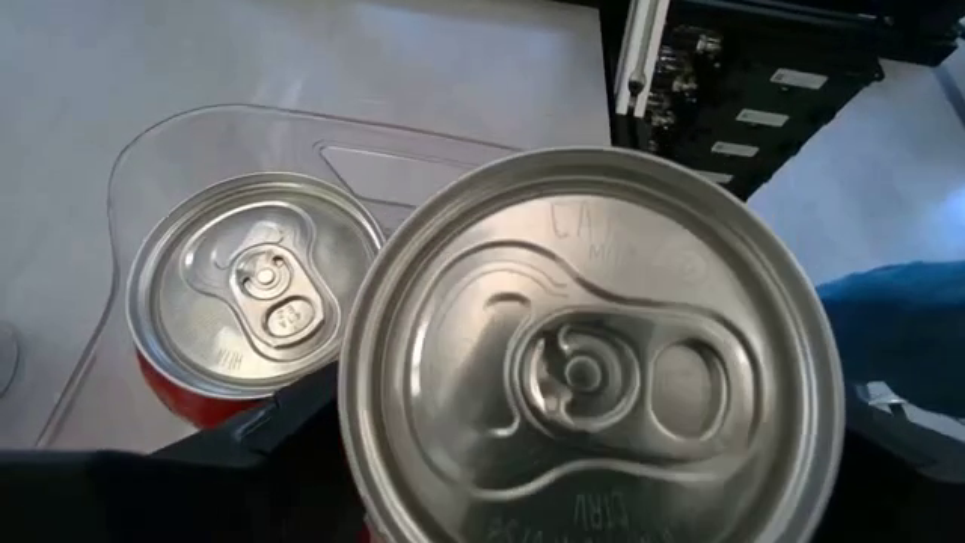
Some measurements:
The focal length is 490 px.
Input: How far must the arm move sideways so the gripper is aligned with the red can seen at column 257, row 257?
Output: Probably 5.3 cm to the left.
